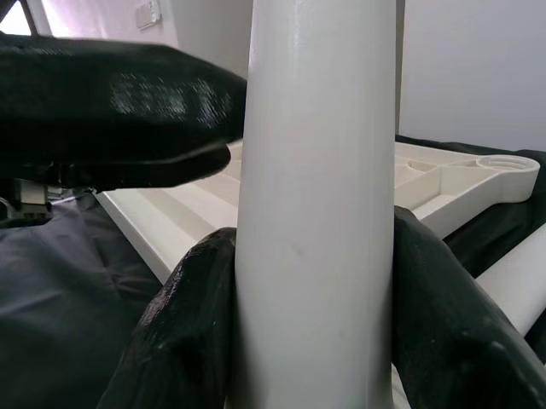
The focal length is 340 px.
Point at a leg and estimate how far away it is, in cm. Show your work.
Position in the image: (316, 212)
Edges: (239, 203), (392, 205)
Span in pixels = √((392 - 239)² + (205 - 203)²) = 153 px
Physical span ≈ 3.3 cm
Distance = focal length × physical span / span in pixels = 340 × 3.3 / 153 = 7.3 cm
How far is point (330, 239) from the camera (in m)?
0.066
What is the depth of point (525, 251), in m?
0.222
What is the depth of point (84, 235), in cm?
40.7
